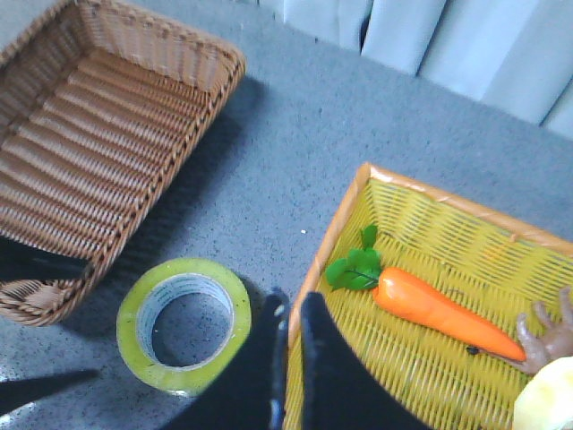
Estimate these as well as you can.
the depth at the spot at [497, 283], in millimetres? Somewhere near 429mm.
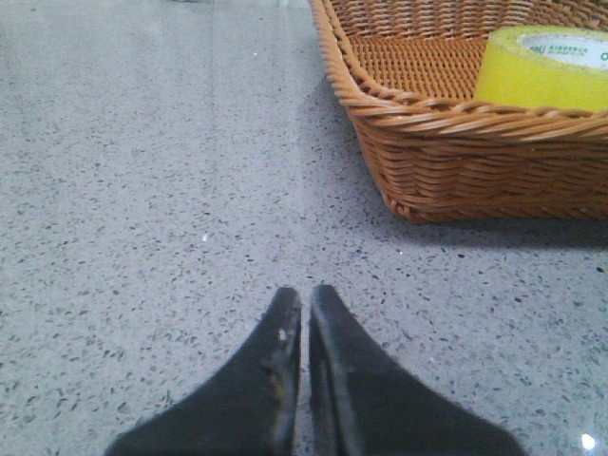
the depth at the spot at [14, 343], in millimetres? Somewhere near 160mm.
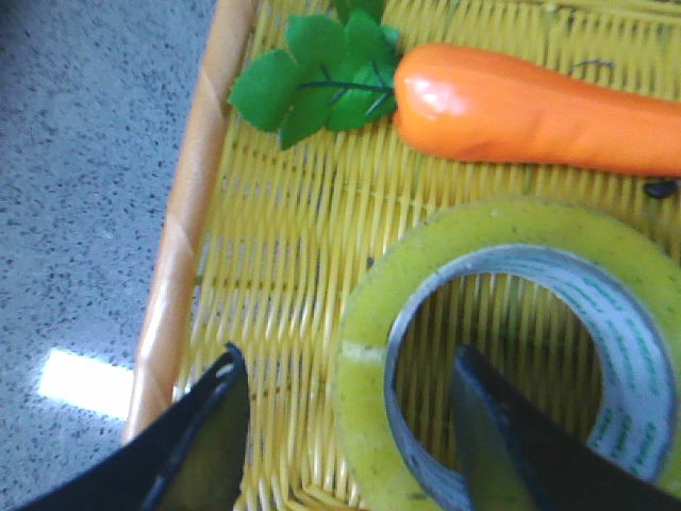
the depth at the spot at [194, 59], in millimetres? Somewhere near 246mm.
